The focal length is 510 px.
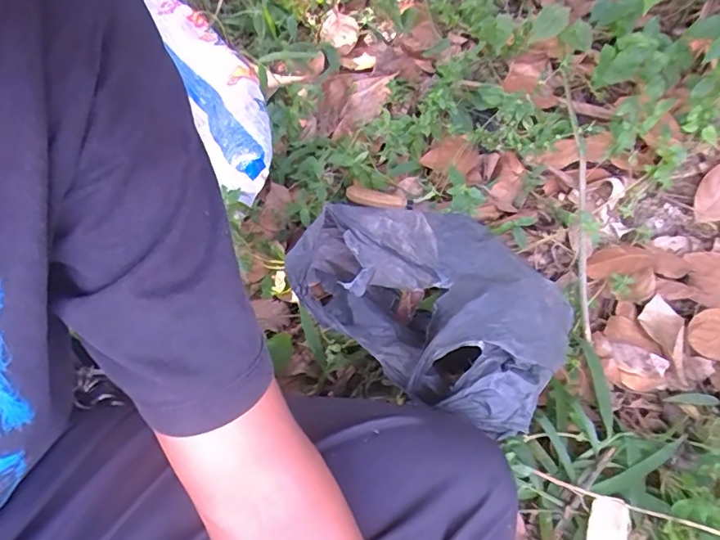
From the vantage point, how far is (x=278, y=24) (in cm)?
93.3

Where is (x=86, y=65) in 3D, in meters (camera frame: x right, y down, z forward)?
(-0.108, -0.081, 0.202)

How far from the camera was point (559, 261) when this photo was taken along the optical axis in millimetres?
688

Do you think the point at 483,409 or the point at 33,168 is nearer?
the point at 33,168

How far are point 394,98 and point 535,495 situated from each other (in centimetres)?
60.6

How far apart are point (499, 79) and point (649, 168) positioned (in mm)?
291

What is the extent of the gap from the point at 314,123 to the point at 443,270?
0.45m

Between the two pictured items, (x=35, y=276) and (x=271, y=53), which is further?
(x=271, y=53)

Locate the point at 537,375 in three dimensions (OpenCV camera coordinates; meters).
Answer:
(0.152, 0.090, 0.437)

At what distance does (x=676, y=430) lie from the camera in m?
0.55

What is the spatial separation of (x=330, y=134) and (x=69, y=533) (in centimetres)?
64.4

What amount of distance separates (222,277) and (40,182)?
3.44 inches

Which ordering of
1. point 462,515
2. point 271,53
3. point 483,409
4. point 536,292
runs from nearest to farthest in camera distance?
point 462,515, point 483,409, point 536,292, point 271,53

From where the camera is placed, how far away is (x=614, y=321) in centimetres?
63.9

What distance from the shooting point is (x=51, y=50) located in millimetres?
194

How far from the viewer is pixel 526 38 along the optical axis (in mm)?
810

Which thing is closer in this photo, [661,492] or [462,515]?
[462,515]

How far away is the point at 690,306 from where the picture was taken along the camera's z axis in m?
0.65

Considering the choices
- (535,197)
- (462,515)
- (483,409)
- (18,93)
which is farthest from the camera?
(535,197)

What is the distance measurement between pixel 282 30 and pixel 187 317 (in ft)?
2.74

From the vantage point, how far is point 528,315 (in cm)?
45.6

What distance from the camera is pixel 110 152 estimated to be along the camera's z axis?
0.21 m

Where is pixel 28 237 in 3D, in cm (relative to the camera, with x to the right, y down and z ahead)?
(-13.5, -1.3, 20.8)
